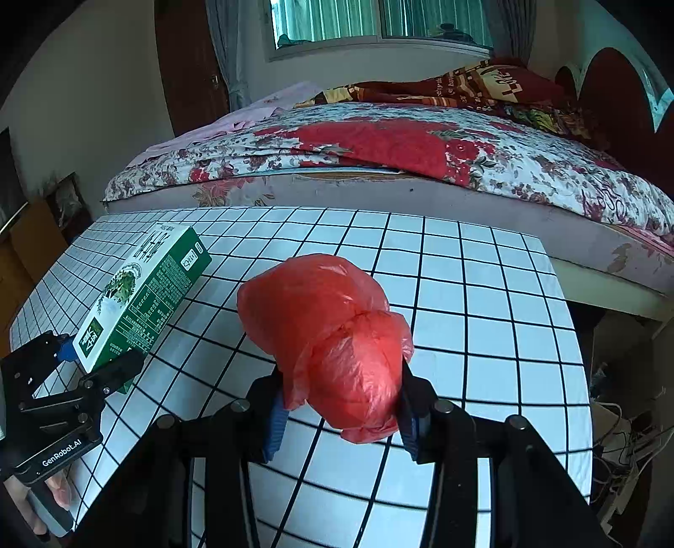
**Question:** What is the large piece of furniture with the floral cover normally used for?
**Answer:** It is a bed, normally used for sleeping and resting.

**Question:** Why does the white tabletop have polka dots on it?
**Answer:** It has a black grid, not polka dots.

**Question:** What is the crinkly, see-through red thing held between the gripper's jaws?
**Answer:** It is a crumpled red plastic bag.

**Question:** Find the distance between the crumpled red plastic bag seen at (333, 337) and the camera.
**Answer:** ~10.0 cm

